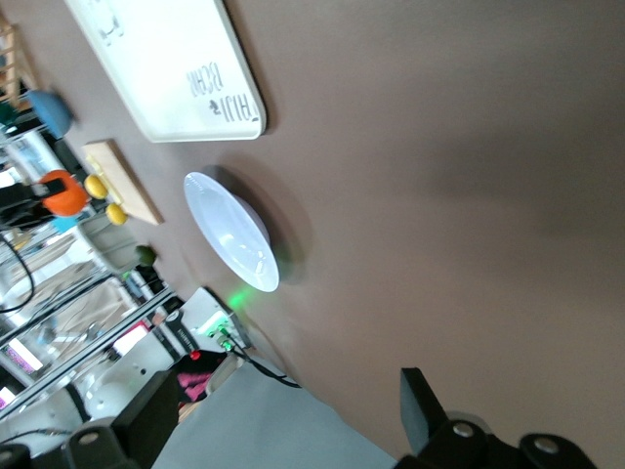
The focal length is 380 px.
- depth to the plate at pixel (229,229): 63.7 cm
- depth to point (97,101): 80.1 cm
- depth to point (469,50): 21.6 cm
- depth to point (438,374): 44.3 cm
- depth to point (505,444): 10.6 cm
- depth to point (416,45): 23.6 cm
